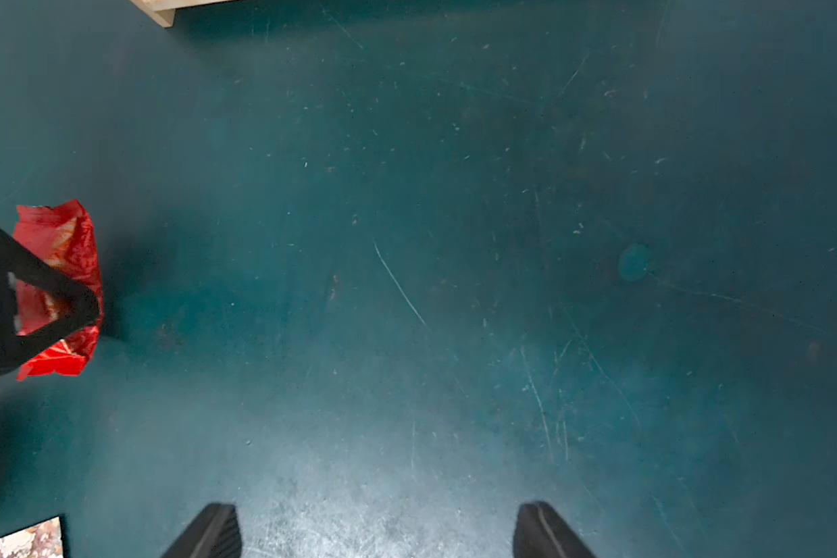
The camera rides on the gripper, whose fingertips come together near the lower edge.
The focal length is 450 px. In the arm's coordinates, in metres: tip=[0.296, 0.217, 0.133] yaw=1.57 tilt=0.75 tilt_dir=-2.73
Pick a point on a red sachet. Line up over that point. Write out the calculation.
Red sachet: pixel (56, 230)
Going straight down, the gripper lands at: (461, 451)
Error right in the image ≈ -0.218 m
Error up in the image ≈ 0.106 m
Image right, in the arm's axes = (cos(yaw), sin(yaw)) = (cos(1.57), sin(1.57)) = (0.001, 1.000)
Image up, in the arm's axes = (-sin(yaw), cos(yaw)) = (-1.000, 0.001)
Move = error right * image right + error up * image up = -0.218 * (0.001, 1.000) + 0.106 * (-1.000, 0.001) = (-0.106, -0.218) m
New position = tip + move = (0.296, 0.217) + (-0.106, -0.218) = (0.190, -0.001) m
Distance to move = sqrt((-0.106)^2 + (-0.218)^2) = 0.242 m
Lined up already (within 0.02 m)? 0.242 >= 0.02, so no
